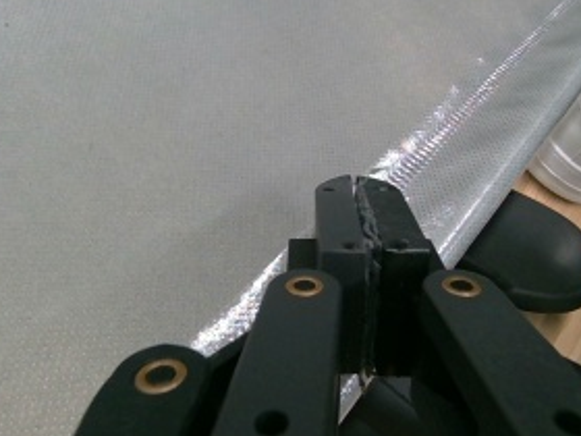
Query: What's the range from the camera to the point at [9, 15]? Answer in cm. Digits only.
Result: 15.1
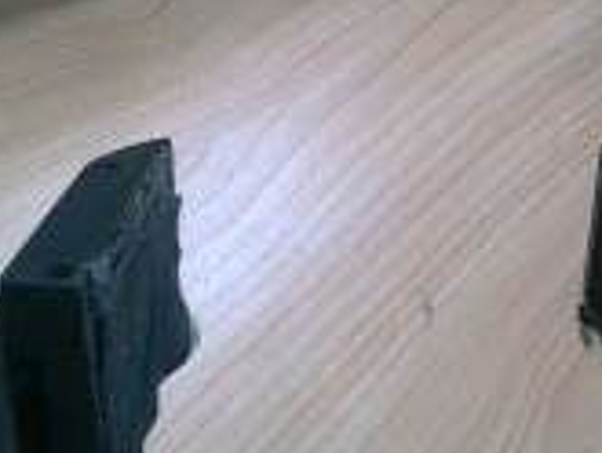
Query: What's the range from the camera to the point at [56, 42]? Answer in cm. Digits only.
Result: 23.1
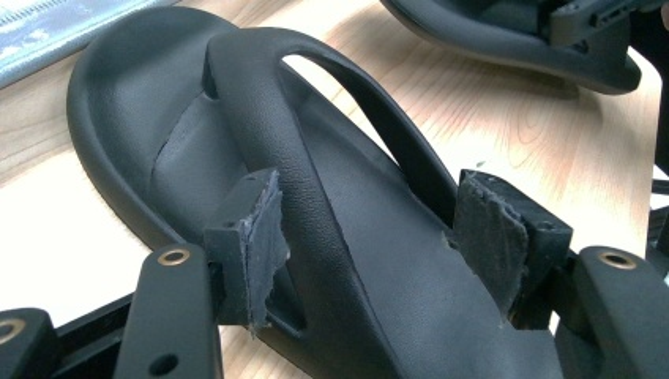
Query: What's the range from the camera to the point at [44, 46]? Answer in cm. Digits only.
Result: 16.3
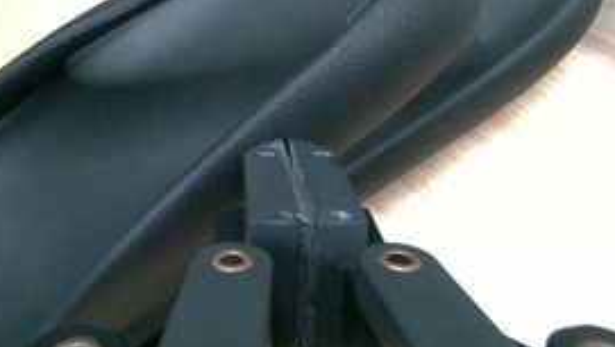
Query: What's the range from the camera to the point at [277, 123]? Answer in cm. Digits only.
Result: 9.7
